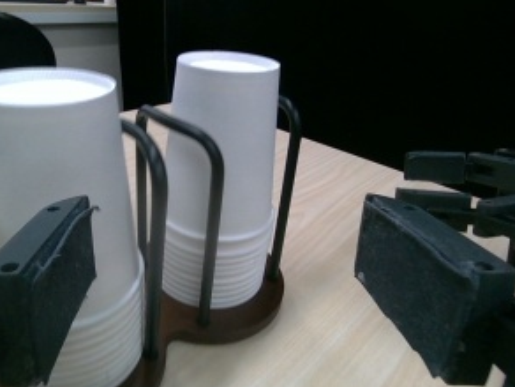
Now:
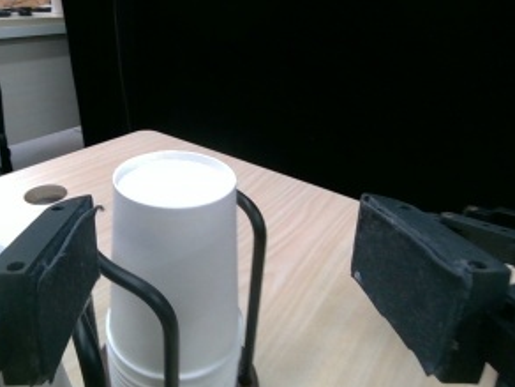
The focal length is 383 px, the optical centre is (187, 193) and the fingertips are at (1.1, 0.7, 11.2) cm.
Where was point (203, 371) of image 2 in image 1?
[241, 237]
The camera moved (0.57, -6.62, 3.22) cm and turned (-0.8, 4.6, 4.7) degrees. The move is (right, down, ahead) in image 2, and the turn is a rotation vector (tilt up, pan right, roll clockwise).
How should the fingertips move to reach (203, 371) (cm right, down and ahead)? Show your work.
In image 1: (241, 237)
Lens distortion: small
Corrected for the turn = (241, 237) rotated by (0.8, -4.6, -4.7) degrees = (213, 228)
Disparity in y = 228 − 371 = -143 px
Pixels from centre = 228 − 193 = 35 px
Depth = (focal length × move down − pixels from centre × move ahead) / disparity = (383 × (-6.62) − 35 × 3.22) / (-143) = (-2535.46 − 112.7) / (-143) = -2648.16 / (-143) = 18.5 cm
Right of the camera = (x − centre x) × depth / focal length = (203 − 187) × 18.5 / 383 = 0.8 cm
Down from the camera = (y − centre y) × depth / focal length = (371 − 193) × 18.5 / 383 = 8.6 cm
Offset = (right, down, depth) − fingertips = (0.8, 8.6, 18.5) − (1.1, 0.7, 11.2) = (-0.3, 7.9, 7.3) cm
Between the fingers? no
